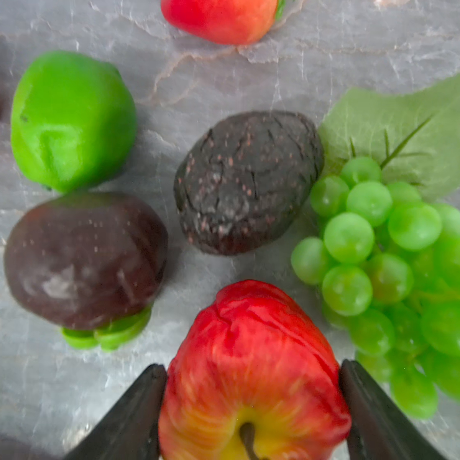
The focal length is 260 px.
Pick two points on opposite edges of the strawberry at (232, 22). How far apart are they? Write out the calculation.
Physical size: about 6.3 cm
Opposite edges: (168, 22), (274, 22)
Size in pixels = 274 - 168 = 106 px
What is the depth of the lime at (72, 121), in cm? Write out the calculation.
Physical size: about 6.0 cm
Opposite edges: (51, 189), (93, 59)
Size in pixels = sqrt((93 - 51)^2 + (189 - 59)^2) = 137 px
Depth = focal length * physical size / size in pixels = 260 * 6.0 / 137 = 11.4 cm
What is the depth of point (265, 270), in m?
0.148
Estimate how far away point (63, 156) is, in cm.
11.5
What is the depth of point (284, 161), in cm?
10.0
